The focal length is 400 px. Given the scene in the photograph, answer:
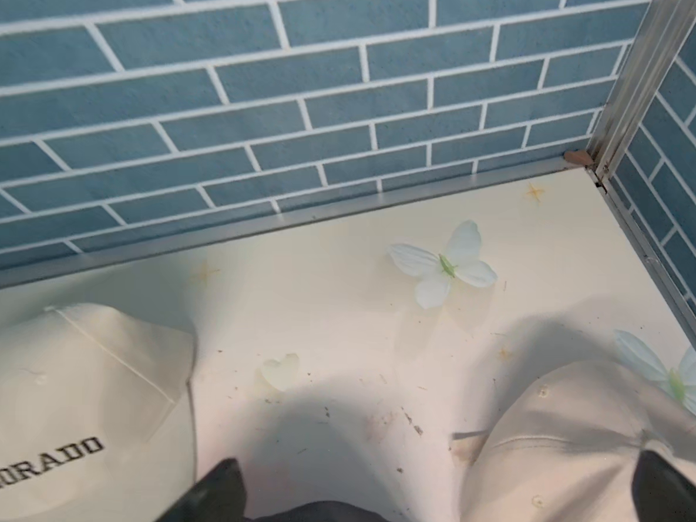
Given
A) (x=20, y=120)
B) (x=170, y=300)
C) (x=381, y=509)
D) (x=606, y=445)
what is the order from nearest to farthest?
(x=606, y=445) < (x=381, y=509) < (x=20, y=120) < (x=170, y=300)

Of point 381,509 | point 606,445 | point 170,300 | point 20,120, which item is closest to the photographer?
point 606,445

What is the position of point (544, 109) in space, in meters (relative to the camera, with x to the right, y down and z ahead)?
(0.228, -0.164, 0.418)

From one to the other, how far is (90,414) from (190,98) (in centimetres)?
24.5

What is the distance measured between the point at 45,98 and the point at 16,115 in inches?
1.17

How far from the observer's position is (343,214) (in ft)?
1.584

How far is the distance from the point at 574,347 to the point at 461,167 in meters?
0.241

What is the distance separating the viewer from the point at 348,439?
357 millimetres

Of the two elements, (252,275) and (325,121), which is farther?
(252,275)

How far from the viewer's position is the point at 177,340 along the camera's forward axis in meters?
0.388

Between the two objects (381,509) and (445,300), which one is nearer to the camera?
(381,509)

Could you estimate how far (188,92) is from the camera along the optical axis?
1.215 ft

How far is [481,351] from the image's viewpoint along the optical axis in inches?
14.72

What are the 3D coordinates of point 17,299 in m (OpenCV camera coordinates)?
(-0.330, 0.034, 0.487)

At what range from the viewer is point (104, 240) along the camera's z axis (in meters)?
0.506

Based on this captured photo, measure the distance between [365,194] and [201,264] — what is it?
198 mm

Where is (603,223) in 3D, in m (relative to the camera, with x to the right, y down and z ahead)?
(0.305, -0.041, 0.421)

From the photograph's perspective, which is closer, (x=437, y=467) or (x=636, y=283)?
(x=437, y=467)

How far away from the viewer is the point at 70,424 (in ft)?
1.095

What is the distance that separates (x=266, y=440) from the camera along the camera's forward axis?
0.369 meters

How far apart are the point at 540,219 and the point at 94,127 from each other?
451 mm

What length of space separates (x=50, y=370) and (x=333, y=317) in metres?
0.211

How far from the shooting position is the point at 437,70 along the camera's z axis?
36.8cm
